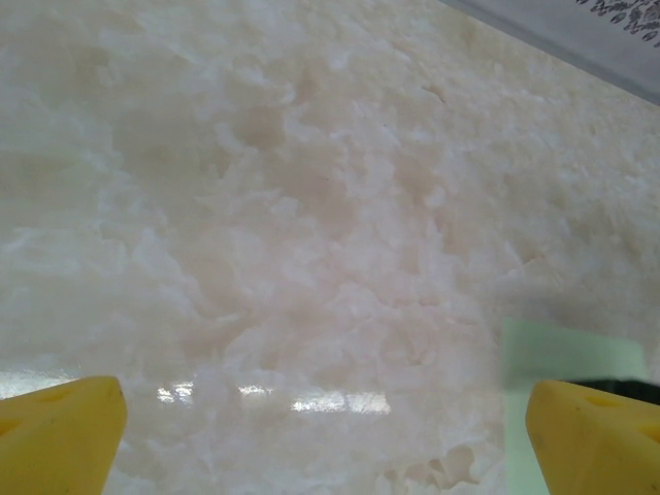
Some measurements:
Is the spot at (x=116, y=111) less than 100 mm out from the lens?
no

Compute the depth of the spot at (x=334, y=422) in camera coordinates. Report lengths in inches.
approximately 10.2 in

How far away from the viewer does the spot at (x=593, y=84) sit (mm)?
approximately 487 mm

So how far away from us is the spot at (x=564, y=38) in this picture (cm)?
approximately 49.9 cm

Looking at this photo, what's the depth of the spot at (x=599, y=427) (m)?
approximately 0.072 m

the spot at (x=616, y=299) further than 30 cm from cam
yes

